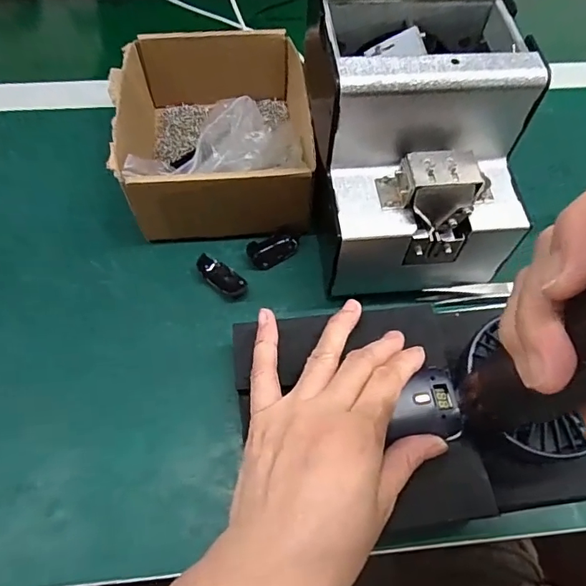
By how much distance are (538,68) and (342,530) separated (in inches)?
10.85

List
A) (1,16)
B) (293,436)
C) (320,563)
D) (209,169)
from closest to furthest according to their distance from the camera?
1. (320,563)
2. (293,436)
3. (209,169)
4. (1,16)

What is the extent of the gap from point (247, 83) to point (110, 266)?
22.1cm

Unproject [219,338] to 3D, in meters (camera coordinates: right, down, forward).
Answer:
(-0.055, 0.033, 0.362)

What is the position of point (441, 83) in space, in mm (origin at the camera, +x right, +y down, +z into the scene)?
(85, -121, 281)

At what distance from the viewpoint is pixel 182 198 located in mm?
363

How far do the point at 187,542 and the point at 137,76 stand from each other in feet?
1.228

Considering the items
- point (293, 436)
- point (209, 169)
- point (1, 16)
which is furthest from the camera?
point (1, 16)

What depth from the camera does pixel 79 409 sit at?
1.099 ft

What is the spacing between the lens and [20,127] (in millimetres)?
460

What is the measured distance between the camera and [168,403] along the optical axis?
0.339 m

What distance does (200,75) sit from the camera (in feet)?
1.506

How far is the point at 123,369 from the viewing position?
1.160 ft

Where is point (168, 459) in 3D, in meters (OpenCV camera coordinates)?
(-0.081, 0.109, 0.318)

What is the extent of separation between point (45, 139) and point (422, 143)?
0.341 m

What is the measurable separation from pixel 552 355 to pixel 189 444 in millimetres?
242

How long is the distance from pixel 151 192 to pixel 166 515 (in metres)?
0.218

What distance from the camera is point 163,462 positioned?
31.7 cm

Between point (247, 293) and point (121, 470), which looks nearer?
point (121, 470)

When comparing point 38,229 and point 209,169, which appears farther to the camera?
point 38,229

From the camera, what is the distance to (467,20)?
13.30 inches

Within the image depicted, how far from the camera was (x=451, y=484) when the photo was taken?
280 millimetres

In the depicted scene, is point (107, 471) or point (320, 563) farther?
point (107, 471)
